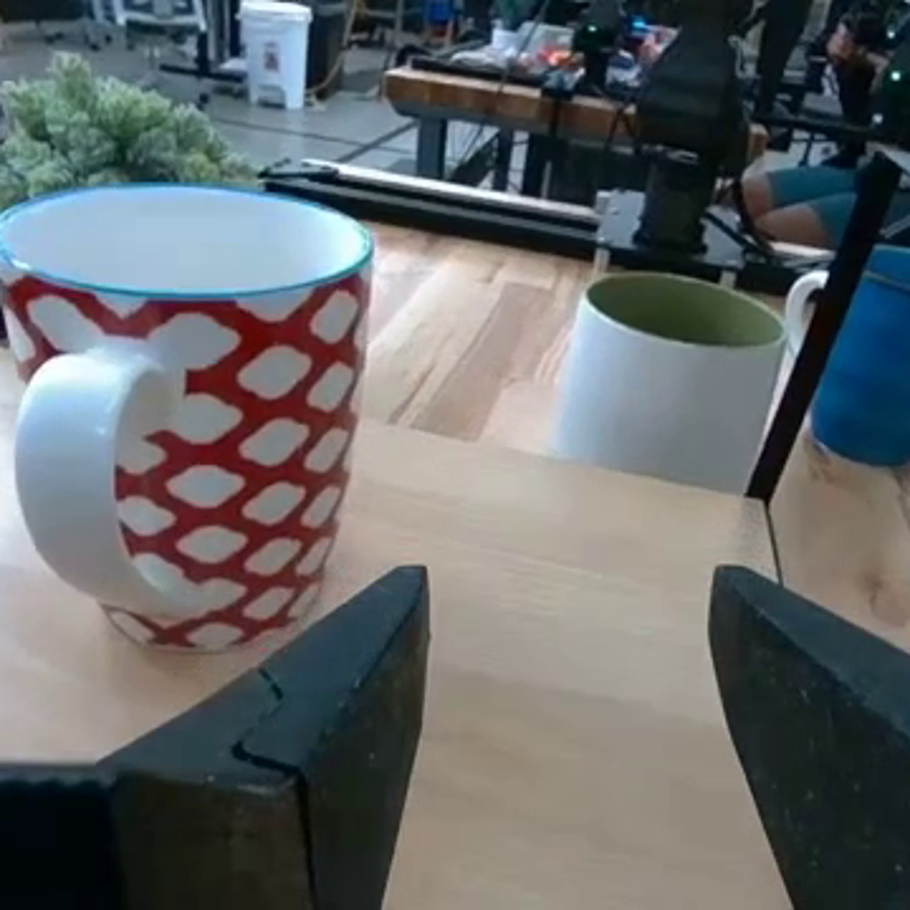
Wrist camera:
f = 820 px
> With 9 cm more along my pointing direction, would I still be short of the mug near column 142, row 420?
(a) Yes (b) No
b
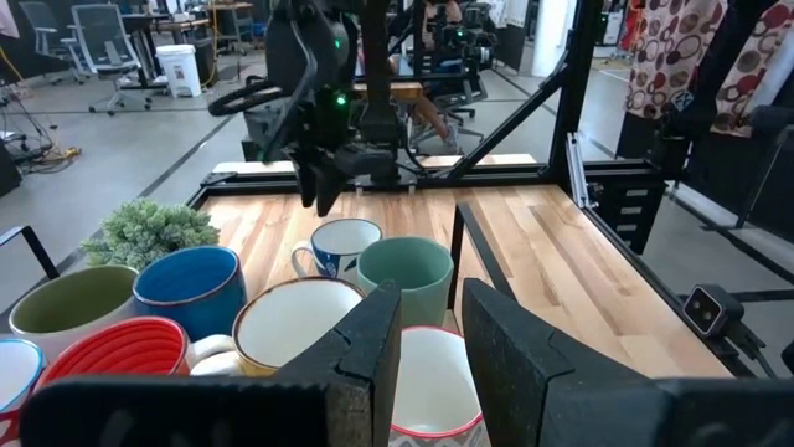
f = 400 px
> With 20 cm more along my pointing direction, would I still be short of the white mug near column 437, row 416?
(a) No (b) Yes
a
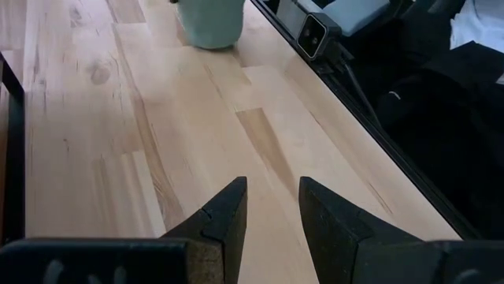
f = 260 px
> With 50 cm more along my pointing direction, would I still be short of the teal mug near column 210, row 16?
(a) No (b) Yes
a
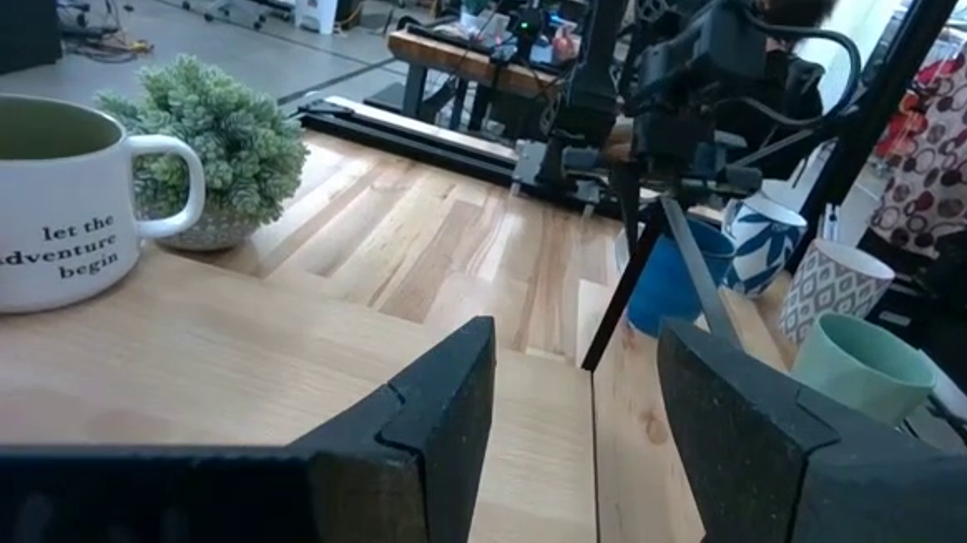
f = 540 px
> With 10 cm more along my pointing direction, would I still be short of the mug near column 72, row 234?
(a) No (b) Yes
b
